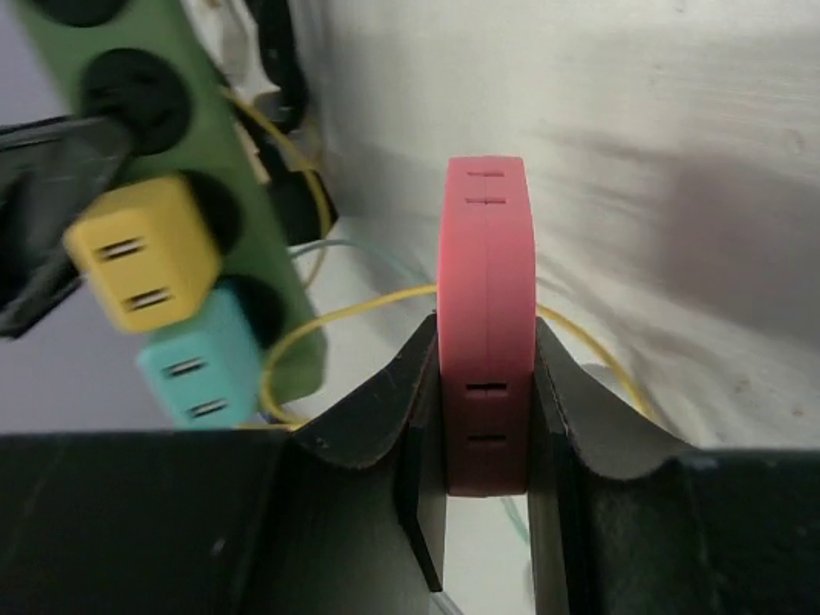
Imagine the robot picked up the teal USB plug and placed it at the pink adapter. Would it have moved the object closer to the camera or farther from the camera?
Closer
Is the width of the teal USB plug too great for fingers that open to 6 cm? Write 1 for yes and 0 for no.
0
Where the green power strip near (137, 14) currently is, that's where the pink adapter near (486, 262) should go; what's the move in the camera's left/right, up/down and forward/back directions? (in cm)
11.8 cm left, 8.2 cm up, 9.8 cm forward
For a robot that picked up the teal USB plug, which way would it carry it to reach the pink adapter, left or right in the frame?
Right
Is the pink adapter skinnier than 4 cm? Write 1 for yes and 0 for no.
1
